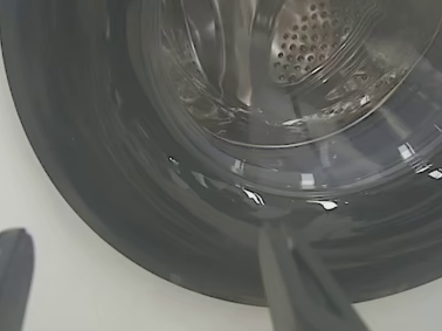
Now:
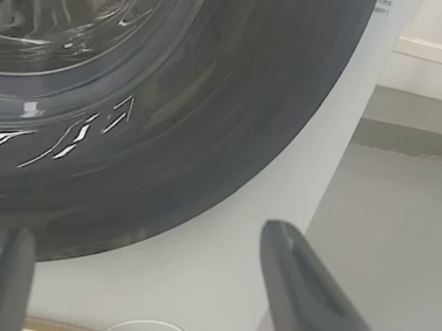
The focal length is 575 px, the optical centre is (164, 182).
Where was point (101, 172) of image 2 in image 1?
[420, 223]
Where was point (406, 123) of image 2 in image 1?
out of view
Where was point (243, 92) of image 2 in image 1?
out of view
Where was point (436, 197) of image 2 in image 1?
out of view
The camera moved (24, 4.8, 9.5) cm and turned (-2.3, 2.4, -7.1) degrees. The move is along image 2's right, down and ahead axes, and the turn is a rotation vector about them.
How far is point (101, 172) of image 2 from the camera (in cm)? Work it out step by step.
Match in image 1: (420, 223)
Lens distortion: small
Corrected for the turn = (420, 223) rotated by (2.3, -2.4, 7.1) degrees = (386, 229)
Disparity in x = 386 - 101 = 285 px
Pixels from centre = 386 - 164 = 222 px
Depth = (focal length * move right - pixels from centre * move ahead) / disparity = (575 * 24 - 222 * 9.5) / 285 = (13800 - 2109) / 285 = 11691 / 285 = 41.0 cm
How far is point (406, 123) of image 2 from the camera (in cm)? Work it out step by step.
Match in image 1: out of view, so can't triangulate
Depth by eye ~ 141.6 cm
